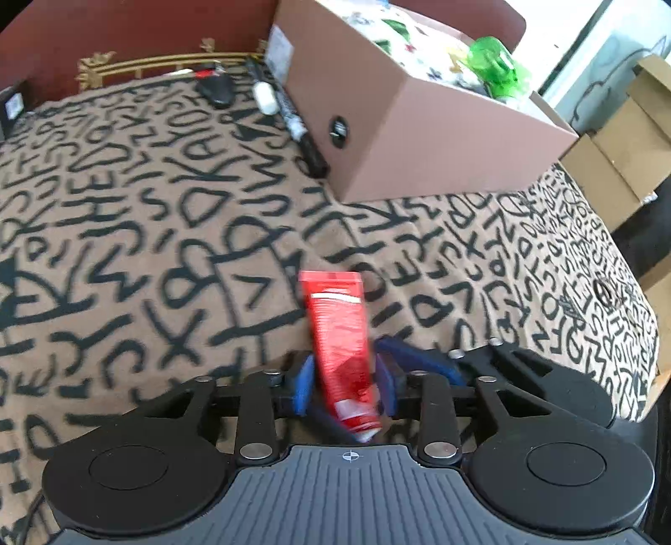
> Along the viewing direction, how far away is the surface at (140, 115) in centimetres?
20.8
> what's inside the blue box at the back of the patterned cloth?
that box is pink, not blue; it has a green plastic item and some packaging in it
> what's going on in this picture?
a black and grey gripper has its fingers around a red tube over a letter-patterned cloth, with a pink box, some pens and cardboard boxes behind it.
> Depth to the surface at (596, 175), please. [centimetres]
87.2
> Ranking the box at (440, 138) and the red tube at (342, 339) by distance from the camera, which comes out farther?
box
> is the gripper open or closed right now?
partly closed, around a tube
